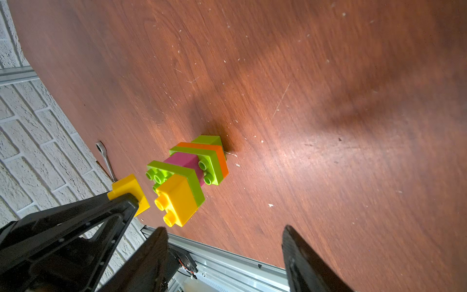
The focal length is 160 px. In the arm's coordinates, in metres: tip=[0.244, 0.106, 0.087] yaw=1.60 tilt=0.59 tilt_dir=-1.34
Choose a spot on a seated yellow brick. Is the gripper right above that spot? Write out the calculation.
Seated yellow brick: pixel (176, 200)
Spot straight below the gripper: (275, 160)
Error right in the picture ~ -0.048 m
Error up in the picture ~ -0.006 m
Picture right, in the arm's axes = (cos(yaw), sin(yaw)) = (cos(1.60), sin(1.60)) = (-0.029, 1.000)
Picture up, in the arm's axes = (-sin(yaw), cos(yaw)) = (-1.000, -0.029)
Move = error right * picture right + error up * picture up = -0.048 * (-0.029, 1.000) + (-0.006) * (-1.000, -0.029) = (0.007, -0.048) m
Goal = tip + move = (0.244, 0.106) + (0.007, -0.048) = (0.251, 0.058) m
Length of the move = sqrt(0.007**2 + (-0.048)**2) = 0.049 m
Lined up (within 0.02 m)? 0.049 >= 0.02, so no
